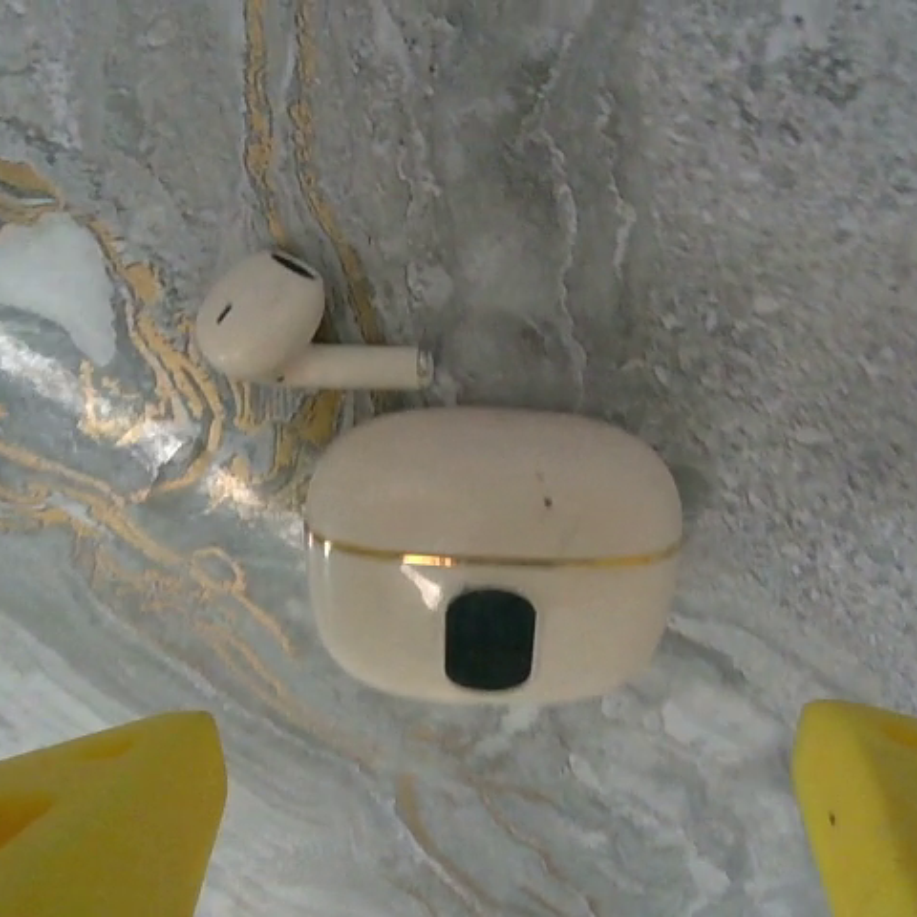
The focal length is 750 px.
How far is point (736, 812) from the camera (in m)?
0.15
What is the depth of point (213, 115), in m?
0.10
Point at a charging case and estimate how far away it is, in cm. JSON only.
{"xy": [493, 554], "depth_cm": 9.7}
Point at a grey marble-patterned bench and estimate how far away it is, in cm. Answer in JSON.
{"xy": [843, 230], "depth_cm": 10.4}
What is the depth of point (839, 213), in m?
0.10
